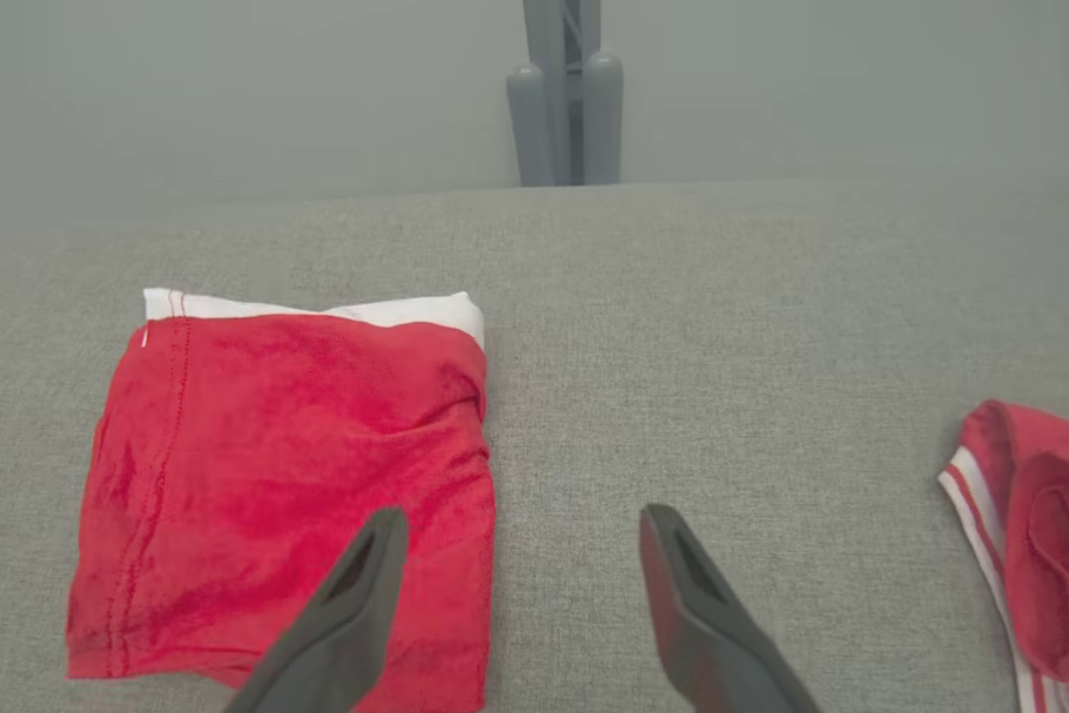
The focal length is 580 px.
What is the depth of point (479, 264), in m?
0.305
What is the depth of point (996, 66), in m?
0.529
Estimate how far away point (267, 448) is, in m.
0.219
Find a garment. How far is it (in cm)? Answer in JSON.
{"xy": [293, 418], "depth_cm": 22.3}
